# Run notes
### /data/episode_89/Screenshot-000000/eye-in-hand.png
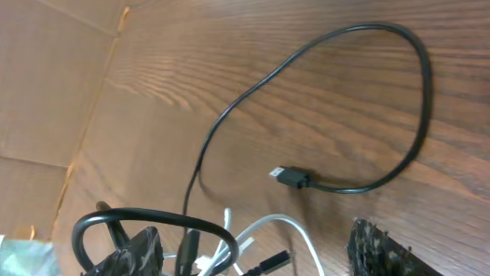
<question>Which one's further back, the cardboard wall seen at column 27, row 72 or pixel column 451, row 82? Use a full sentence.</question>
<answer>Between the cardboard wall seen at column 27, row 72 and pixel column 451, row 82, the more distant from the lens is the cardboard wall seen at column 27, row 72.</answer>
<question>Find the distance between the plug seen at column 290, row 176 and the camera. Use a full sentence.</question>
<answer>The estimated depth of the plug seen at column 290, row 176 from the camera is 10.2in.</answer>
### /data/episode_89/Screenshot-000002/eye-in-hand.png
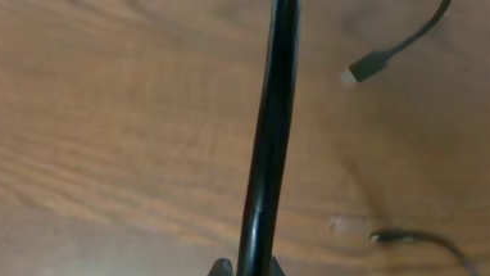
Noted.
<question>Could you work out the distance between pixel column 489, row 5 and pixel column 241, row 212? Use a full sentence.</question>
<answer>distance from pixel column 489, row 5 to pixel column 241, row 212 is roughly 14.0in</answer>
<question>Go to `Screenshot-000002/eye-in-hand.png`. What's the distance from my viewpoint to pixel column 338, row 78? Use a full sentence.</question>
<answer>Pixel column 338, row 78 is at a depth of 17.4in.</answer>
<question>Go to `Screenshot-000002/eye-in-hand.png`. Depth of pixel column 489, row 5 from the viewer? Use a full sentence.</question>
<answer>From the lens, pixel column 489, row 5 is about 18.4in away.</answer>
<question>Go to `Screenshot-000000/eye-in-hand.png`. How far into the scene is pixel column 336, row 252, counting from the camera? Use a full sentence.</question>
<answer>Pixel column 336, row 252 lies at roughly 8.7in from the camera.</answer>
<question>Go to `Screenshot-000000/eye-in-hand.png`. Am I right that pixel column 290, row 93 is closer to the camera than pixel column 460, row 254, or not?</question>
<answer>No.</answer>
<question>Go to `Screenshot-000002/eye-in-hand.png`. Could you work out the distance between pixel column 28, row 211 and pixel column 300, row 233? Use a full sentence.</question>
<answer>A straight line from pixel column 28, row 211 to pixel column 300, row 233 would be 10.5in long.</answer>
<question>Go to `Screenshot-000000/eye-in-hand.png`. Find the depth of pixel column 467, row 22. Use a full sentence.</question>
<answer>The camera depth at pixel column 467, row 22 is 7.8in.</answer>
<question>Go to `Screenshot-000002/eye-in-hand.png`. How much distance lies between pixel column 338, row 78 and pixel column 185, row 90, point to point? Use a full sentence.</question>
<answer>The vector from pixel column 338, row 78 to pixel column 185, row 90 has a length of 6.4in.</answer>
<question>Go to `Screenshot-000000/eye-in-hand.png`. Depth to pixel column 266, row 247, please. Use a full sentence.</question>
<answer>In camera coordinates, pixel column 266, row 247 has a depth of 10.7in.</answer>
